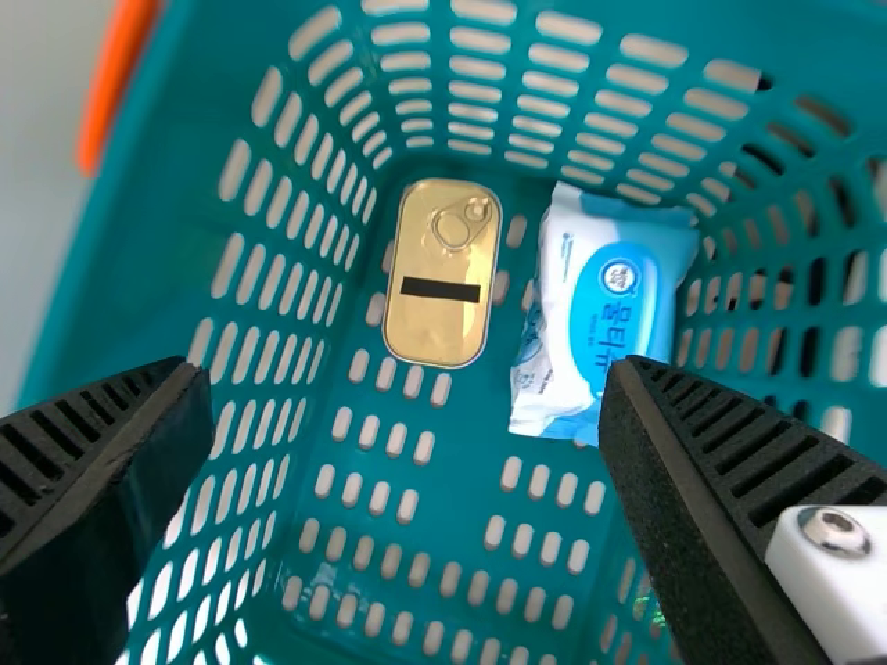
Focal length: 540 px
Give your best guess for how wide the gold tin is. 56mm
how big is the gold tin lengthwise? 102mm
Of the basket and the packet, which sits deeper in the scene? the packet
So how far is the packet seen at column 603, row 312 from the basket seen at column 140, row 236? 217mm
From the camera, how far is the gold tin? 295mm
